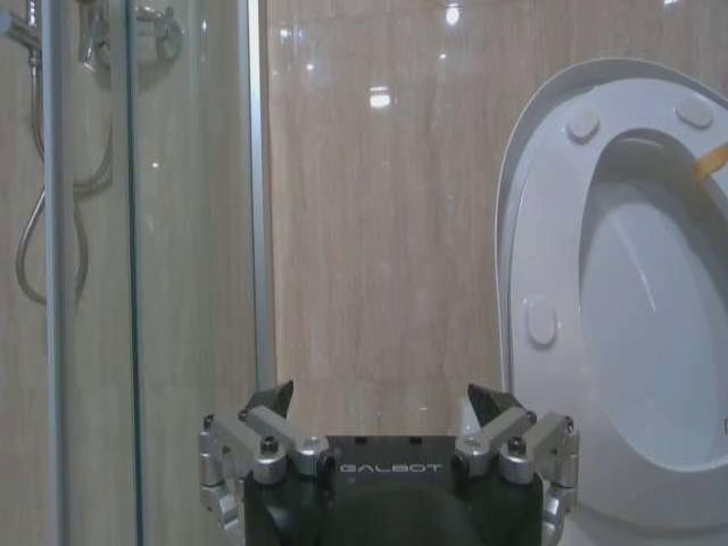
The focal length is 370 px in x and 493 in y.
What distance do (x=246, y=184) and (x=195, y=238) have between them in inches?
8.23

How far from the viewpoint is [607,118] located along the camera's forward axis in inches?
18.59

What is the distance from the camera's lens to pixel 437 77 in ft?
2.58

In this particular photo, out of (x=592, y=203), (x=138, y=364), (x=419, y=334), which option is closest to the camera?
(x=138, y=364)

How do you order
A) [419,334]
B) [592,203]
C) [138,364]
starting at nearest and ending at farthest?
[138,364], [592,203], [419,334]

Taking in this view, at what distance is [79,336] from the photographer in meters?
0.37

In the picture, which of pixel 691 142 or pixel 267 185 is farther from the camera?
pixel 267 185

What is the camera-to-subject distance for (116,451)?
0.40 meters

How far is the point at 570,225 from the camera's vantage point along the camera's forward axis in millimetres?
442

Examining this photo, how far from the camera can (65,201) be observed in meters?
0.37

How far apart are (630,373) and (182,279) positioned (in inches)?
24.21

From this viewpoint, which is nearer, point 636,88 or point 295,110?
point 636,88

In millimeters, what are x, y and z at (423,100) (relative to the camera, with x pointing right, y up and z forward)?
(126, 292, 788)

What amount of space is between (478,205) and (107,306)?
0.66 metres

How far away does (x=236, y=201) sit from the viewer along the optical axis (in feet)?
2.36

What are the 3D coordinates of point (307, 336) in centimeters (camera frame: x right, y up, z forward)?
(-12.1, -8.5, 78.2)

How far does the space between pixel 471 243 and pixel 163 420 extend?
602mm

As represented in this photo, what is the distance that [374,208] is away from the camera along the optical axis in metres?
0.79

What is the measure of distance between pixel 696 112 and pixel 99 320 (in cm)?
72.5

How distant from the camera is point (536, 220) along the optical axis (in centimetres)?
44.9

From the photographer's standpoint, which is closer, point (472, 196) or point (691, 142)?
point (691, 142)

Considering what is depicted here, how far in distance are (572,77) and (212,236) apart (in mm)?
589

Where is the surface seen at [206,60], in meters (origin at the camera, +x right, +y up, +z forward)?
(-0.268, 0.282, 0.622)
